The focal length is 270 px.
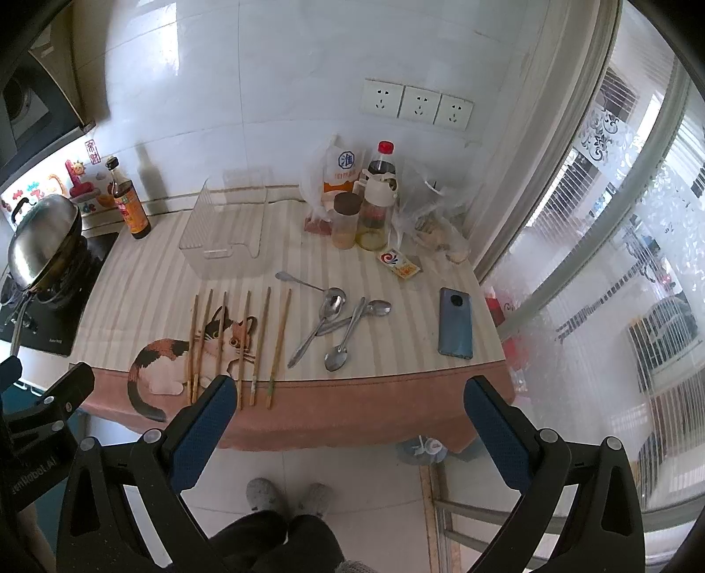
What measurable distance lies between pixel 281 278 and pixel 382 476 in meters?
0.94

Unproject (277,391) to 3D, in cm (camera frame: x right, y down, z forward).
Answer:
(-11.4, 14.5, 40.4)

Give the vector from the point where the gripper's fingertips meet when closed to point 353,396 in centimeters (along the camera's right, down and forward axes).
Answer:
(0.5, 11.6, 28.5)

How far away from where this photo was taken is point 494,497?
591mm

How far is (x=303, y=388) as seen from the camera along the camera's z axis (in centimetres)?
41.2

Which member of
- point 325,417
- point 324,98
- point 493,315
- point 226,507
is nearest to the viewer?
point 325,417

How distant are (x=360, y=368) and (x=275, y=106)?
0.54 metres

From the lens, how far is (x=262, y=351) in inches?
17.31

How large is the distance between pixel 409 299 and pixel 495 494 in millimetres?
695

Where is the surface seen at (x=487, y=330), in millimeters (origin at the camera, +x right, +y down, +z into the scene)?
(285, 64, 508)

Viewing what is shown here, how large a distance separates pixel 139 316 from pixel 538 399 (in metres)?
0.89

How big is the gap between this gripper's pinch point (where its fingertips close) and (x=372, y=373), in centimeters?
32.3

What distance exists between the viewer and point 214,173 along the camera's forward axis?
1.846 ft

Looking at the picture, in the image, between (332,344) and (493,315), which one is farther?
(493,315)

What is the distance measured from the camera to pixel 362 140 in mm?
537

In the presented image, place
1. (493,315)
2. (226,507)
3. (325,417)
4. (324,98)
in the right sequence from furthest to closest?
(226,507), (493,315), (324,98), (325,417)

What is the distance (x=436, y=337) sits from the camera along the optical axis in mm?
489

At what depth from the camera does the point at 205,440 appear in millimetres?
77

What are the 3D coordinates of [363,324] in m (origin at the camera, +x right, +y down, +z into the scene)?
(0.025, 0.044, 0.488)

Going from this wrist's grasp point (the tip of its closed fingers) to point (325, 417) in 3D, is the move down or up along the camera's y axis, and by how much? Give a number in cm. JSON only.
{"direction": "down", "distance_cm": 14.4}

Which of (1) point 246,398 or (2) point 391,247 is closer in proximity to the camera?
(1) point 246,398

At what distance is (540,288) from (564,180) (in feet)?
0.80

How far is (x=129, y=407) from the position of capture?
0.34 meters

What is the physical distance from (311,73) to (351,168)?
0.23 metres

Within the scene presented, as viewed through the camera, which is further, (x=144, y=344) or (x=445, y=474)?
(x=445, y=474)

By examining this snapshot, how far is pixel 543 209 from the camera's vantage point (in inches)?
17.80

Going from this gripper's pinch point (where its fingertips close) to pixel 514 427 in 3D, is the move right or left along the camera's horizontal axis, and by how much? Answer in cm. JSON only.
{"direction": "right", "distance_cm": 5.3}
